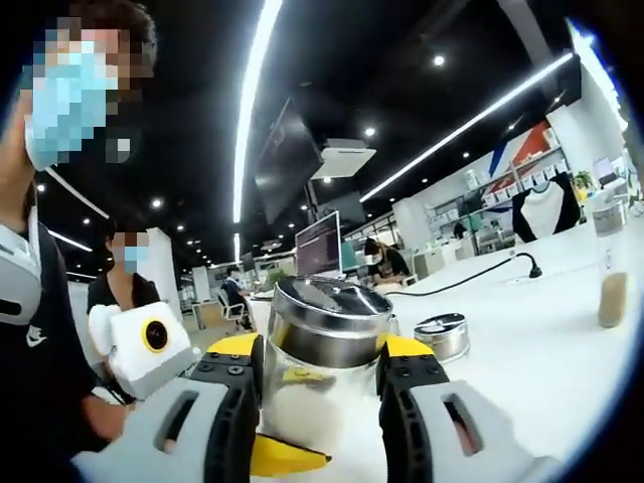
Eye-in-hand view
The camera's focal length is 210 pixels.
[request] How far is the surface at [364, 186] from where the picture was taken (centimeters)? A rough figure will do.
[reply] The depth is 524 centimeters.
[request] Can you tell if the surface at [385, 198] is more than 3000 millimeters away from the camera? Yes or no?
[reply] yes
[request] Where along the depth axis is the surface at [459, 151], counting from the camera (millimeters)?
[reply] Depth: 4099 millimeters.
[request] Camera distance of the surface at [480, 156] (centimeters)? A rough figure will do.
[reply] Its depth is about 395 centimeters.
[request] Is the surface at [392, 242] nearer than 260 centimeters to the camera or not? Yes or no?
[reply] no
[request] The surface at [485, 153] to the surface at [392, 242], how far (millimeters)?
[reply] Close to 3670 millimeters.
